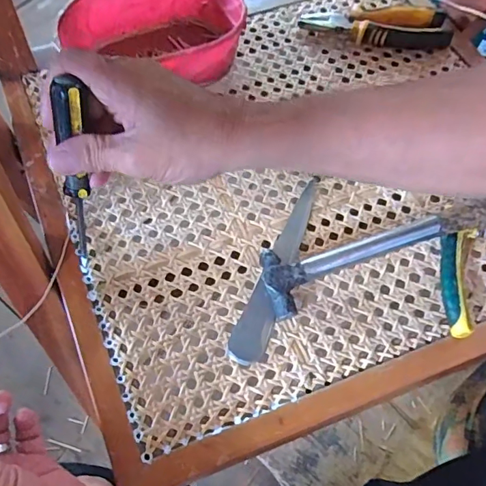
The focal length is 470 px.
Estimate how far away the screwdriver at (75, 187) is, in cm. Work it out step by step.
Edges: (81, 81), (81, 259)
Real size across the line of sight ~ 13.5 cm
Size in the image = 259 - 81 = 178 px
Depth = focal length * real size / size in the image = 470 * 13.5 / 178 = 35.6 cm
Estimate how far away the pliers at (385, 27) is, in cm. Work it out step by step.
Edges: (297, 23), (454, 30)
Real size across the line of sight ~ 17.8 cm
Size in the image = sqrt((454 - 297)**2 + (30 - 23)**2) = 157 px
Depth = focal length * real size / size in the image = 470 * 17.8 / 157 = 53.3 cm
